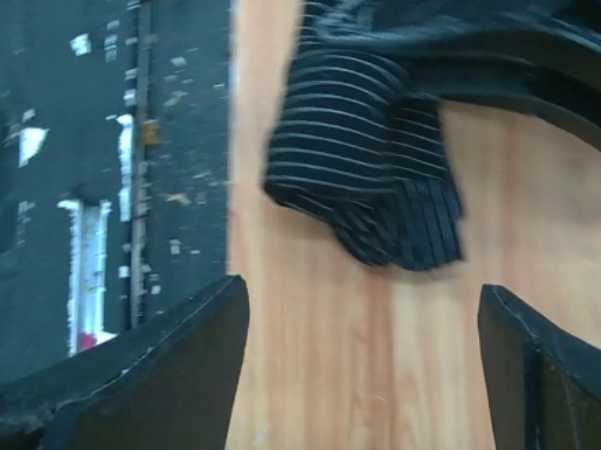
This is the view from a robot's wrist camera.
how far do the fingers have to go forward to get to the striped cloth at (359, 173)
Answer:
67 mm forward.
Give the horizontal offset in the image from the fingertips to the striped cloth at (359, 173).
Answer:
3 mm to the left.
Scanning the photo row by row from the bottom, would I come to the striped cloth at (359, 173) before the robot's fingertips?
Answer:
No.
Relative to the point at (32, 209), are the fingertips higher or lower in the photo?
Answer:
Lower.
